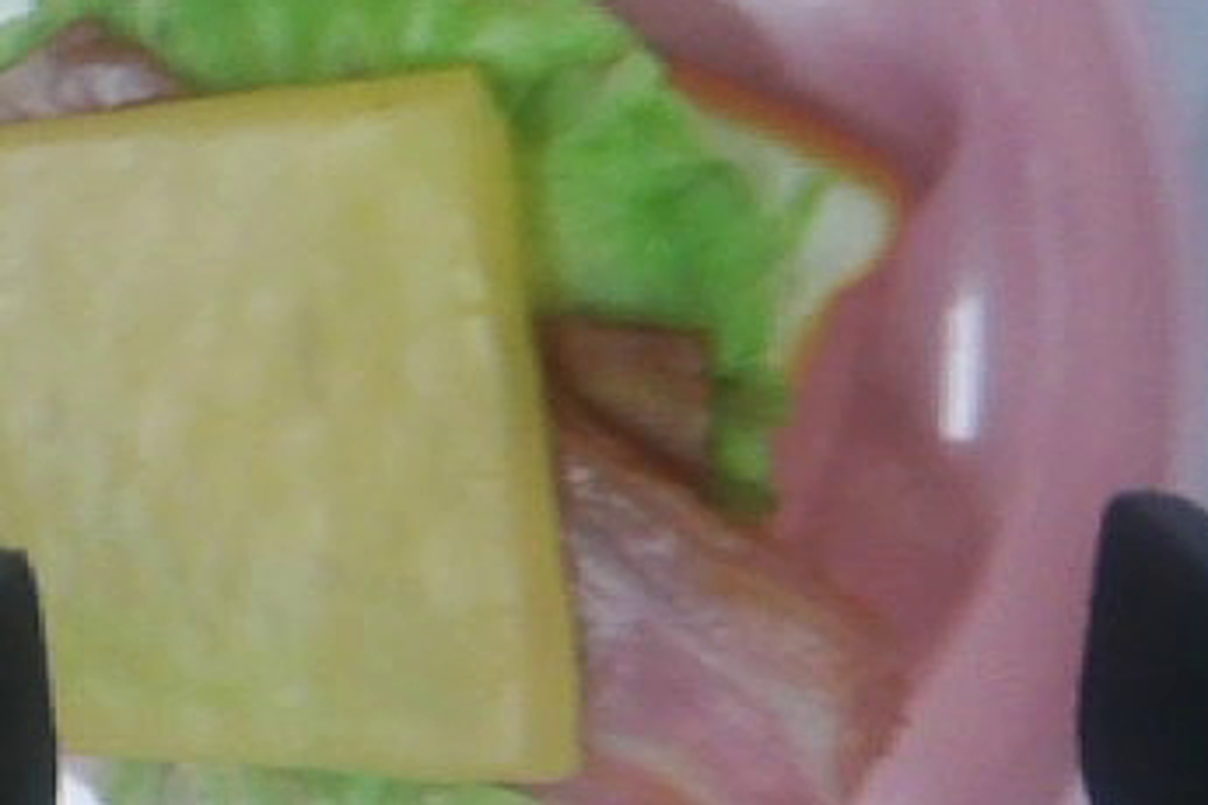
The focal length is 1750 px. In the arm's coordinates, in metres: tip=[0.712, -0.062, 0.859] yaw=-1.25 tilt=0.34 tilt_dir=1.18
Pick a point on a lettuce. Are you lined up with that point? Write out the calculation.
Lettuce: at (460, 12)
Spot straight below the gripper: (693, 387)
Gap right in the picture ≈ -0.027 m
Gap up in the picture ≈ 0.040 m
Picture right, in the arm's axes = (cos(yaw), sin(yaw)) = (cos(-1.25), sin(-1.25)) = (0.315, -0.949)
Picture up, in the arm's axes = (-sin(yaw), cos(yaw)) = (0.949, 0.315)
Move = gap right × picture right + gap up × picture up = -0.027 × (0.315, -0.949) + 0.040 × (0.949, 0.315) = (0.029, 0.038) m
New position = tip + move = (0.712, -0.062) + (0.029, 0.038) = (0.741, -0.024) m
Length of the move = √(0.029² + 0.038²) = 0.048 m
Lined up (within 0.02 m)? 0.048 ≥ 0.02, so no
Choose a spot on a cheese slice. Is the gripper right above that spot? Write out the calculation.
Cheese slice: at (204, 418)
Spot straight below the gripper: (693, 387)
Gap right in the picture ≈ -0.055 m
Gap up in the picture ≈ -0.006 m
Picture right, in the arm's axes = (cos(yaw), sin(yaw)) = (cos(-1.25), sin(-1.25)) = (0.315, -0.949)
Picture up, in the arm's axes = (-sin(yaw), cos(yaw)) = (0.949, 0.315)
Move = gap right × picture right + gap up × picture up = -0.055 × (0.315, -0.949) + (-0.006) × (0.949, 0.315) = (-0.023, 0.050) m
New position = tip + move = (0.712, -0.062) + (-0.023, 0.050) = (0.689, -0.012) m
Length of the move = √((-0.023)² + 0.050²) = 0.055 m
Lined up (within 0.02 m)? 0.055 ≥ 0.02, so no
